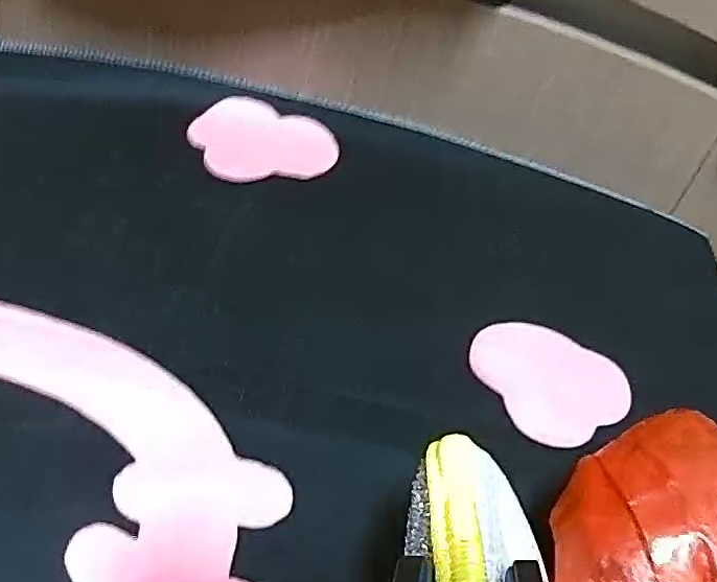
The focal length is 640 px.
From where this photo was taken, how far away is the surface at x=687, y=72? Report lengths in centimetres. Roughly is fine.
32 cm
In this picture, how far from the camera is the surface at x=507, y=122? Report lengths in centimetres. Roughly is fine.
35 cm
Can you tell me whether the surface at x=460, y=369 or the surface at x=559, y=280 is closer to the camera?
the surface at x=460, y=369
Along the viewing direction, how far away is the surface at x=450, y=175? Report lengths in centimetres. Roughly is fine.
35 cm
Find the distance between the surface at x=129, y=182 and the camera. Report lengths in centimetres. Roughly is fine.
30 cm
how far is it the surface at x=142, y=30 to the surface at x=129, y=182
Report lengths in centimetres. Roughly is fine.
10 cm
